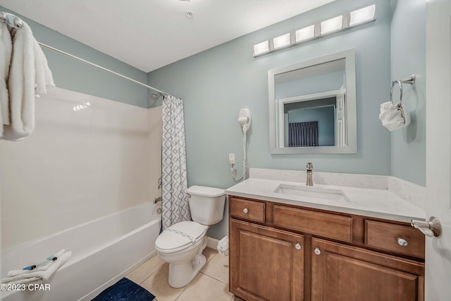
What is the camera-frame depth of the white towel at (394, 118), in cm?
90.8
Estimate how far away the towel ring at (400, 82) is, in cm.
89.8
